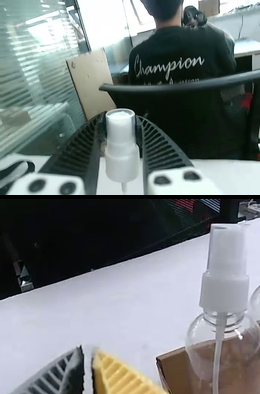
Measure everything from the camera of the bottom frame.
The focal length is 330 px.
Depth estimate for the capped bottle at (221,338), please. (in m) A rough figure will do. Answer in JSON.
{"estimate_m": 0.18}
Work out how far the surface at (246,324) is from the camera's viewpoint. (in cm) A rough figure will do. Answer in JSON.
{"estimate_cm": 18}
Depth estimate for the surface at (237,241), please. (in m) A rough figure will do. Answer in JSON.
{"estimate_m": 0.16}
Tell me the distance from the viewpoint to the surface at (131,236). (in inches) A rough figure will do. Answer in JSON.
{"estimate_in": 27}
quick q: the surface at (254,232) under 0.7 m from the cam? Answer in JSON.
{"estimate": true}
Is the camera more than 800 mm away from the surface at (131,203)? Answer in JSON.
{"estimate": false}
